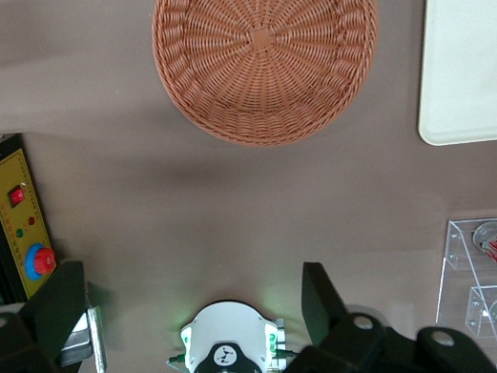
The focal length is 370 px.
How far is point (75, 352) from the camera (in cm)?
67.4
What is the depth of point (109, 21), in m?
0.532
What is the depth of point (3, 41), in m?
0.548
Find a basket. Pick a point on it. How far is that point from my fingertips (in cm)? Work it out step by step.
Where the fingertips would meet: pixel (196, 267), depth ≈ 16.3 cm
Basket: pixel (264, 31), depth ≈ 51.9 cm
Ahead = object depth - fingertip depth = 51.9 - 16.3 = 35.6 cm
Right of the fingertips ≈ 6.9 cm
Down from the fingertips ≈ -21.7 cm
Total distance = √(ahead² + right² + down²) = √(35.6² + 6.9² + (-21.7)²) = 42.3 cm
